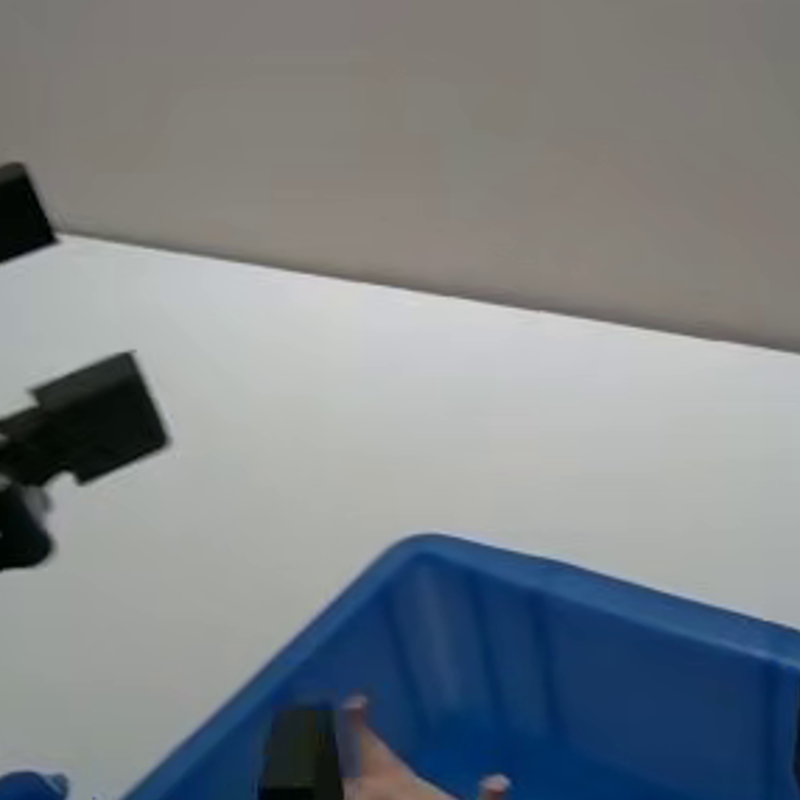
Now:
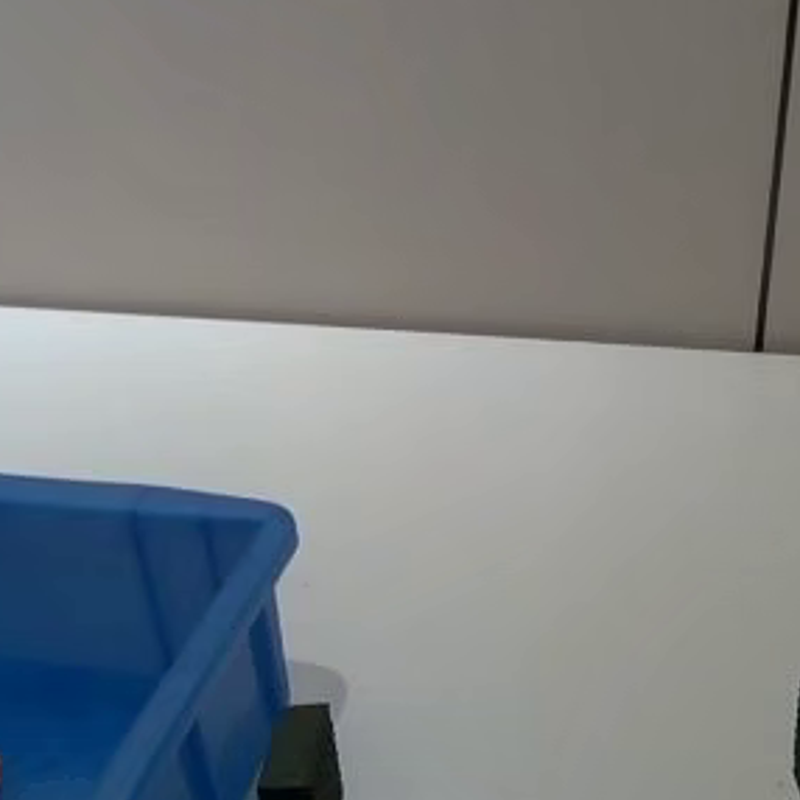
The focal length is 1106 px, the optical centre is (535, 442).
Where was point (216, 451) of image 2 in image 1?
out of view
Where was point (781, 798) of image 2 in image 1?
out of view
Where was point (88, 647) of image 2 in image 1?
[686, 774]
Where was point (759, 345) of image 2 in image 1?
out of view
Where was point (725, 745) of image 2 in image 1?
out of view
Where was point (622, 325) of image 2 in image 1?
out of view
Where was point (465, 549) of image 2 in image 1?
out of view
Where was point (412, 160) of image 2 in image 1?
out of view
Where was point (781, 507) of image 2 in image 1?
out of view
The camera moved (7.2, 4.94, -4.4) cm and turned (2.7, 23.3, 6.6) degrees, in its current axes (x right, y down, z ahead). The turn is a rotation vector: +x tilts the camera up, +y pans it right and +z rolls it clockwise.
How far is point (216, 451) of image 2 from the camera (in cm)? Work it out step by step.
Same point in image 1: out of view, so can't triangulate
Estimated depth ≈ 49.3 cm
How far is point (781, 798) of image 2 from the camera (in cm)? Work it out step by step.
Same point in image 1: out of view, so can't triangulate
Estimated depth ≈ 32.7 cm
